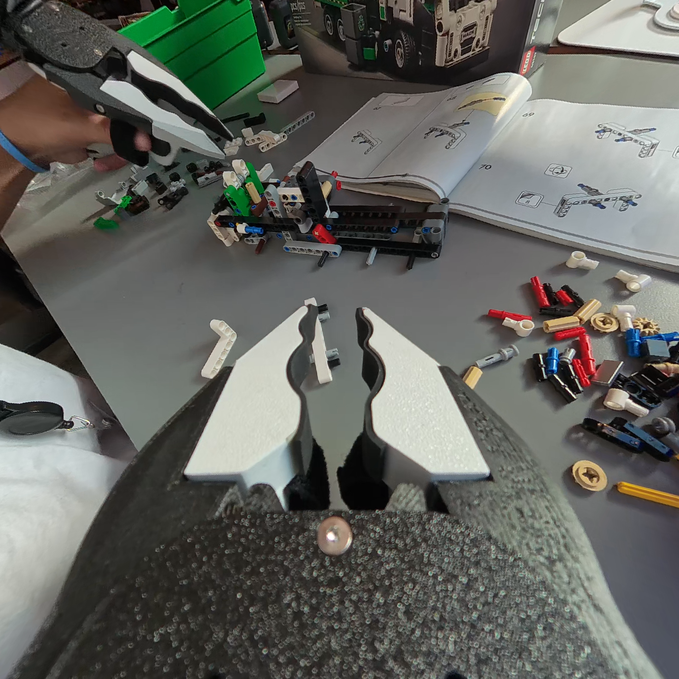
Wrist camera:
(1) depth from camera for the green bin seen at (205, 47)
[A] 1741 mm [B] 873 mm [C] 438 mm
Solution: [C]
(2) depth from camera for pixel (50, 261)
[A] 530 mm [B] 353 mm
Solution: [B]
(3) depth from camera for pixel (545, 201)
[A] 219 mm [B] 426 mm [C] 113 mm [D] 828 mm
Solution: [A]
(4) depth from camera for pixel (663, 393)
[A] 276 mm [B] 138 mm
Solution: [B]
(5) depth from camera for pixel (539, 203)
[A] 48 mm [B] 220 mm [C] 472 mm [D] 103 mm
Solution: [B]
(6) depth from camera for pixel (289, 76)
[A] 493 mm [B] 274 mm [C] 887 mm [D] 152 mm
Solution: [A]
